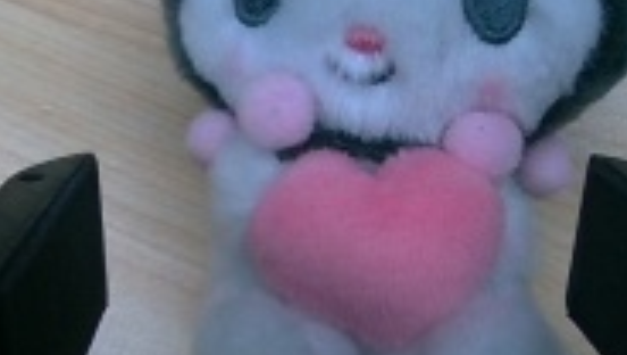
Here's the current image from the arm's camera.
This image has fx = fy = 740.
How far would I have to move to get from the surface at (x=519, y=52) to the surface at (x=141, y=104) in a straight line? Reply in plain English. My estimate is 73 mm.
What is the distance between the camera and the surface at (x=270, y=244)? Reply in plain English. About 94 mm from the camera.
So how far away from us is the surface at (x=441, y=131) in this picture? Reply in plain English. The surface at (x=441, y=131) sits about 98 mm away.
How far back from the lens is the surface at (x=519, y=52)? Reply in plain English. I'd estimate 97 mm.
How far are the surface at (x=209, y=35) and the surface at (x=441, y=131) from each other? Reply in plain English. Roughly 33 mm in a straight line.
